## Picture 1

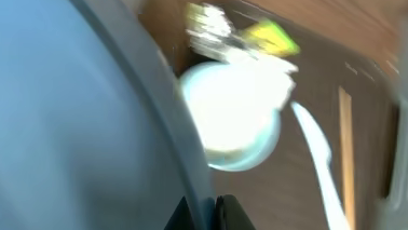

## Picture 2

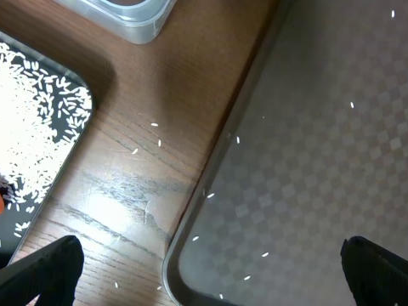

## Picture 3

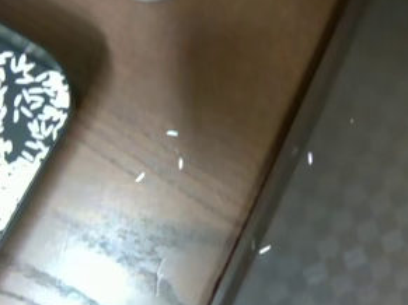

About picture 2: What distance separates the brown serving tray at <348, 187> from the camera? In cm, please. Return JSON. {"value_cm": 27.4}
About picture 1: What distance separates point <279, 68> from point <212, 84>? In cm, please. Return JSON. {"value_cm": 9.3}
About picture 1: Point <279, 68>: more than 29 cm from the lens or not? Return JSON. {"value": true}
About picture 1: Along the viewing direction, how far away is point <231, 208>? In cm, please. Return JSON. {"value_cm": 8.3}
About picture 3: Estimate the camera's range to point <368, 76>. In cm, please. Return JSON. {"value_cm": 24.6}
